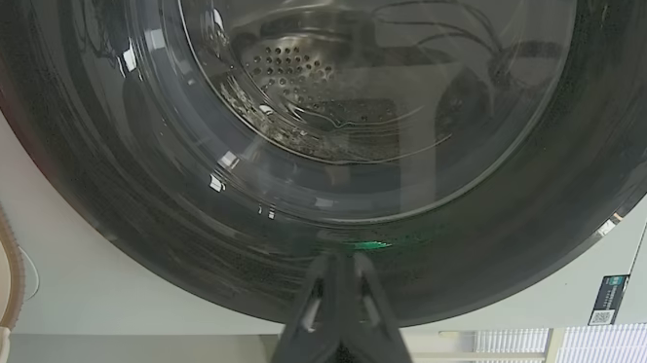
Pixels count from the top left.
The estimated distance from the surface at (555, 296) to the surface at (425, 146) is 200 mm.
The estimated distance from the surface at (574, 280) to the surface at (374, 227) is 200 mm.
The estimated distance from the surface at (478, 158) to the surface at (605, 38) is 119 mm.
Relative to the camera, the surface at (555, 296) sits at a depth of 439 mm.
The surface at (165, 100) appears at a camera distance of 372 mm.
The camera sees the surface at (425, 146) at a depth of 390 mm.
